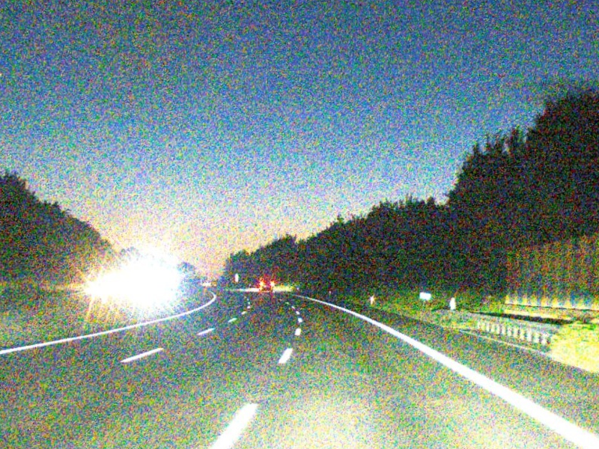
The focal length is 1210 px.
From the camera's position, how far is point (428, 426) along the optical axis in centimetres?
1425

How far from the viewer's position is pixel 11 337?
130 ft

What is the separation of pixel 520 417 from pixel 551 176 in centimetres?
4712

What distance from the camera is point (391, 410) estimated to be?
54.0 ft

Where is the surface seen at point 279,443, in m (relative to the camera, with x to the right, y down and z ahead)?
(-0.21, 2.22, 12.82)

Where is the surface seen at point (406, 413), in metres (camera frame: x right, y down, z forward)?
(1.42, 2.41, 16.02)

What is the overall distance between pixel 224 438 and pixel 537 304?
107 ft

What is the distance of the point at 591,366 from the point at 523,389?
20.5ft

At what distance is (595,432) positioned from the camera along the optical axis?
13.5 m

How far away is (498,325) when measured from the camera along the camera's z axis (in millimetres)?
45578

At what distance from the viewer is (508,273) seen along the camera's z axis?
5034cm

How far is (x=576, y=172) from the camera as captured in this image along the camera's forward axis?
197 ft

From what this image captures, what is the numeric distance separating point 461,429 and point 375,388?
641 cm

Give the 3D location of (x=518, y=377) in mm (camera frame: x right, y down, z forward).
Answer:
(4162, 2779, 22697)

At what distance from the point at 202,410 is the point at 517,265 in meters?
33.4

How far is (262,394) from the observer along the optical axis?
61.6ft

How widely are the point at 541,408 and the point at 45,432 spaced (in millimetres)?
6781

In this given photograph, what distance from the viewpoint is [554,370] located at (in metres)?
24.9

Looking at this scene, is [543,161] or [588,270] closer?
[588,270]
